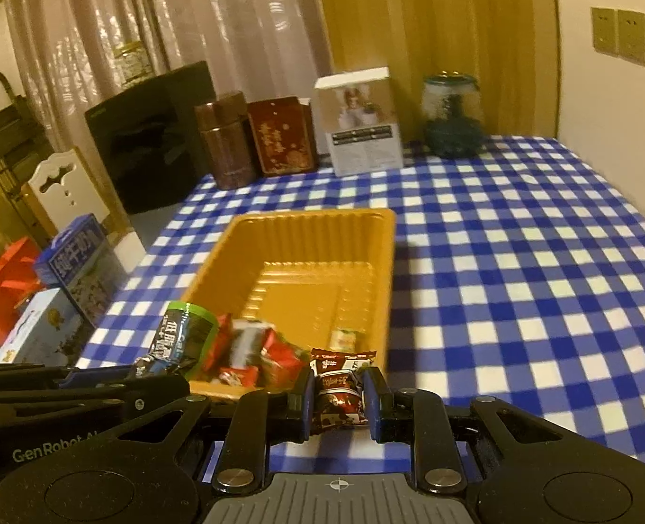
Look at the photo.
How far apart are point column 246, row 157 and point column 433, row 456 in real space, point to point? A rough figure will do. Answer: ~28 inches
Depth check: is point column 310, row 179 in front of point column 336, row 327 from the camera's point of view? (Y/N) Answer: N
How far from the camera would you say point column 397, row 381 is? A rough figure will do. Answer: ~12 inches
